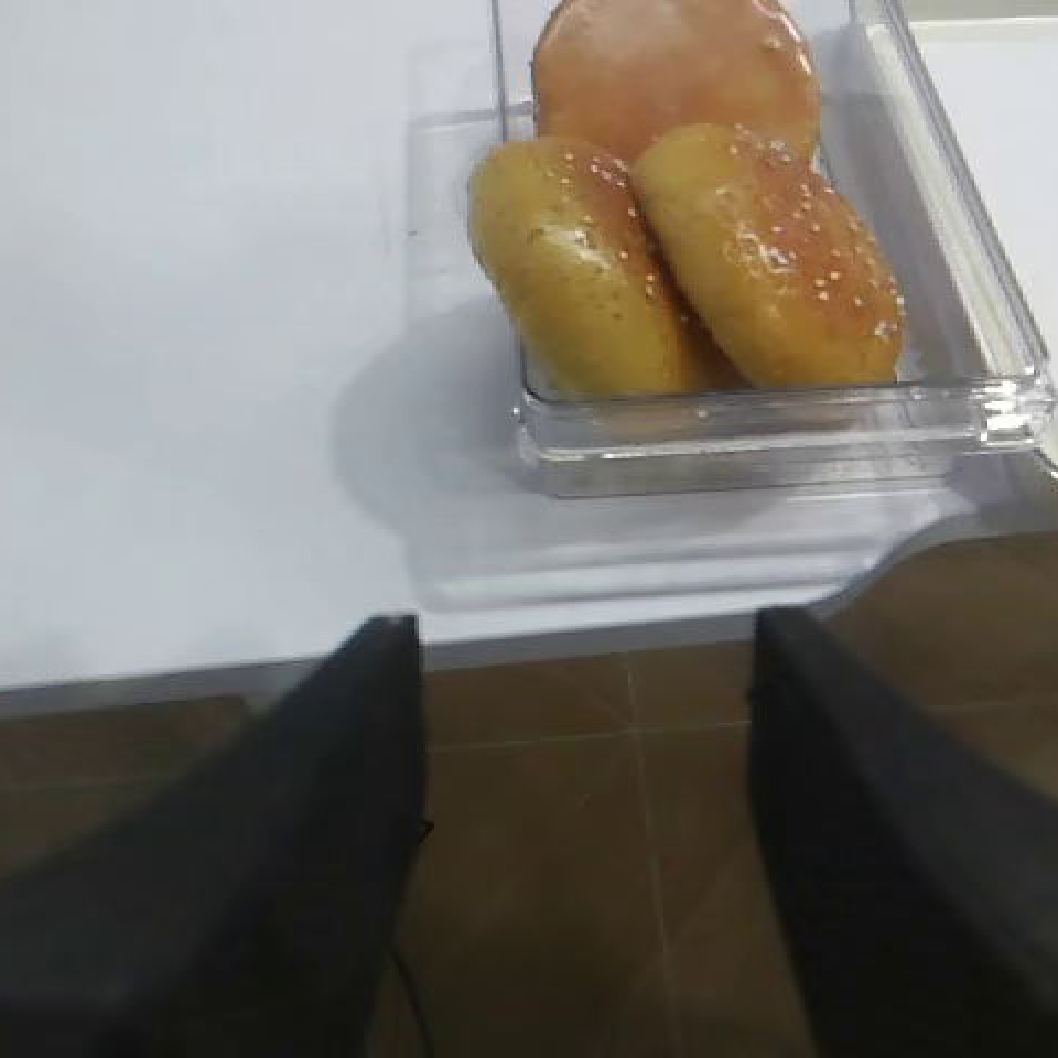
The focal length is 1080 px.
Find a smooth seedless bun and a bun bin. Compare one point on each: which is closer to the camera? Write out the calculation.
Smooth seedless bun: at (675, 73), depth: about 34.6 cm
Bun bin: at (973, 355), depth: about 30.3 cm
Compare the depths: 30.3 < 34.6
Answer: bun bin
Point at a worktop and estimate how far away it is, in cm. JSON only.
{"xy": [137, 289], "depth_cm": 35.1}
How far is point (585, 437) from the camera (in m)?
0.27
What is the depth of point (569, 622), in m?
0.28
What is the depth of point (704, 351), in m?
0.28
